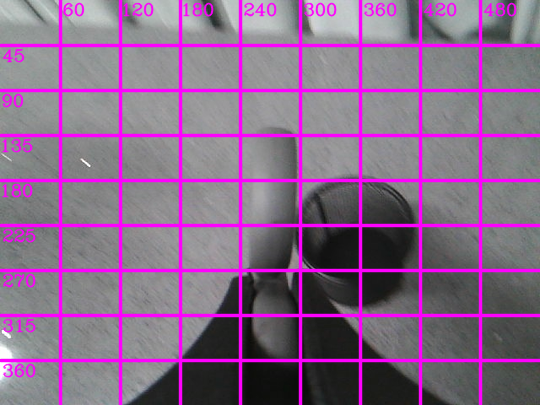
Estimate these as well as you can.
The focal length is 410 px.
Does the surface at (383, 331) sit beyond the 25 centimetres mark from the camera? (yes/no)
yes
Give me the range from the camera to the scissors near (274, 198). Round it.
9 centimetres, roughly.
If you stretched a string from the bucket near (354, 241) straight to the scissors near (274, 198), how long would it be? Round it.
Roughly 32 centimetres.
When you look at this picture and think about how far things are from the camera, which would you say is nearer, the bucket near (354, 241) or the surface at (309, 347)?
It looks like the surface at (309, 347) is nearer.
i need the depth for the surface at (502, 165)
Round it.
Depth: 41 centimetres.
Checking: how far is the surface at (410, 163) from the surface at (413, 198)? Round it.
~4 centimetres
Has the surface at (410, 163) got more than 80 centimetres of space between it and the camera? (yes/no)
no
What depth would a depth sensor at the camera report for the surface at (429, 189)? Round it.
The surface at (429, 189) sits about 41 centimetres away.
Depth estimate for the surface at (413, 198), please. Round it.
41 centimetres, roughly.
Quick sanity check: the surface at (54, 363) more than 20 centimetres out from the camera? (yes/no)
yes
